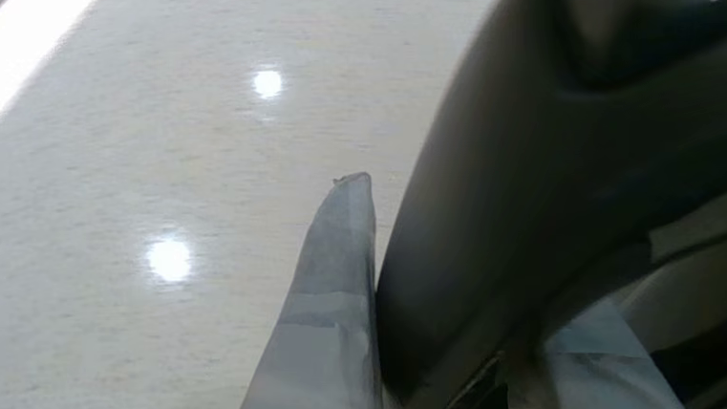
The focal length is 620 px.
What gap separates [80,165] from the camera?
41.6 cm

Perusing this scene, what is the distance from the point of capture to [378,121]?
1.473 feet

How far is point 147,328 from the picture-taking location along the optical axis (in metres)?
0.363

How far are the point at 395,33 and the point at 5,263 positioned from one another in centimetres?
31.9

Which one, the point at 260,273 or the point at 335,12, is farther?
the point at 335,12

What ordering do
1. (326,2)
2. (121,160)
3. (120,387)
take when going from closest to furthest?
1. (120,387)
2. (121,160)
3. (326,2)

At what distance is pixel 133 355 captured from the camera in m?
0.355

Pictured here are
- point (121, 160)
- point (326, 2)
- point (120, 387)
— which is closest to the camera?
point (120, 387)

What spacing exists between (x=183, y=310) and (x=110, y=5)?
0.267 metres

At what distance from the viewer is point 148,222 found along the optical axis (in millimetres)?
398

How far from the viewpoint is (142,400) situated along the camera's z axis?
34.2 cm

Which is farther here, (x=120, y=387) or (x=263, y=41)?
(x=263, y=41)

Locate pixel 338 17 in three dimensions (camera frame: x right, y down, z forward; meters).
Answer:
(-0.020, -0.149, 0.499)

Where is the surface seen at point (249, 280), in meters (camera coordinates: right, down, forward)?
(-0.071, 0.047, 0.381)

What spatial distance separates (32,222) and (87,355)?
0.101m

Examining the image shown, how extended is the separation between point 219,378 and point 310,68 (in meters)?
0.240

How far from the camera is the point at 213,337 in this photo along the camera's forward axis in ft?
1.188

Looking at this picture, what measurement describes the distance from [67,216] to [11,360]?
3.74 inches

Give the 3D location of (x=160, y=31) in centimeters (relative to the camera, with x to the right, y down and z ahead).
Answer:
(-15.7, -13.3, 48.0)

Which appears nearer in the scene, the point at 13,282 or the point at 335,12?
the point at 13,282

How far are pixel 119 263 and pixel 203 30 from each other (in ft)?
0.656

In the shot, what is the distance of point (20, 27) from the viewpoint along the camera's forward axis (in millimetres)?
1616

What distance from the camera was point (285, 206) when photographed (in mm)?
409
